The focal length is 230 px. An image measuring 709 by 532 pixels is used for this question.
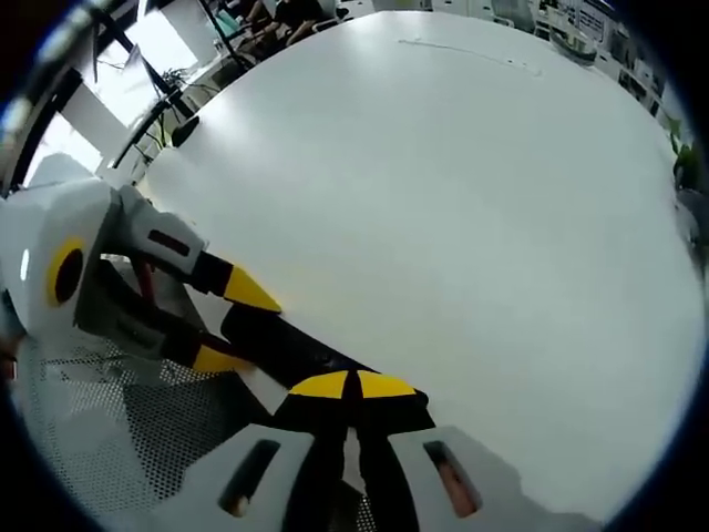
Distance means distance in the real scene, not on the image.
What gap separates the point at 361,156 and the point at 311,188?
0.157 ft

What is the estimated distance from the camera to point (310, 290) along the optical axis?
0.443 ft

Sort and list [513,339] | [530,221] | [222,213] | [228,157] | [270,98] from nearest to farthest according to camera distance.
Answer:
[513,339] → [530,221] → [222,213] → [228,157] → [270,98]

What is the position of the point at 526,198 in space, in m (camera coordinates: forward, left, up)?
(0.125, -0.121, 0.048)

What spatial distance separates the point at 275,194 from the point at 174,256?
0.11 m

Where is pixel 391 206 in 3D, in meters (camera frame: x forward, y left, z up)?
(0.145, -0.025, 0.039)

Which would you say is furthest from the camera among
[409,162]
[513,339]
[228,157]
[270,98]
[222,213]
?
[270,98]

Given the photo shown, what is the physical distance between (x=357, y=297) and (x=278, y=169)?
145 mm

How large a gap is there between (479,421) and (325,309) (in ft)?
0.34

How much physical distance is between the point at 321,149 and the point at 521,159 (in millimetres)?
175

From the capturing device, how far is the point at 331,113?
21.9 cm

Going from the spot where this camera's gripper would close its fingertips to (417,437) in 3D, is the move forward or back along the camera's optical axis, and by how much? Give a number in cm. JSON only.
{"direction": "back", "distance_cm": 7.1}

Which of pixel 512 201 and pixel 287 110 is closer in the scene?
pixel 512 201

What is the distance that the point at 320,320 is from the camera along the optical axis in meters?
0.13

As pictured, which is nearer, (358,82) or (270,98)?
(358,82)

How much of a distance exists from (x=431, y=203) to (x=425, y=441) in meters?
0.13

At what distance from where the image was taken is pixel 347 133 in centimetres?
19.4

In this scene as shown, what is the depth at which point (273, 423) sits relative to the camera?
0.06 meters

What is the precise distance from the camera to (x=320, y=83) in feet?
0.90

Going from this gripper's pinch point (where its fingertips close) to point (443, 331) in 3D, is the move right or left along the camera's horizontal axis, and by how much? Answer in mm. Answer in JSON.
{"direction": "right", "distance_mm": 34}

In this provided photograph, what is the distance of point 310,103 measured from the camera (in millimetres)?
246

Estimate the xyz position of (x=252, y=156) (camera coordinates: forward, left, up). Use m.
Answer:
(0.222, 0.112, 0.122)

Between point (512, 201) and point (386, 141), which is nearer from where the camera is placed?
point (512, 201)

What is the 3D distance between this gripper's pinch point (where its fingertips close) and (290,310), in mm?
57

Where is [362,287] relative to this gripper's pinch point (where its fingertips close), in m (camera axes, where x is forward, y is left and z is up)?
(0.000, 0.006, 0.044)

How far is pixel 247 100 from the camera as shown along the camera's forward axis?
0.33 metres

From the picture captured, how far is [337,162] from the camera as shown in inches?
6.95
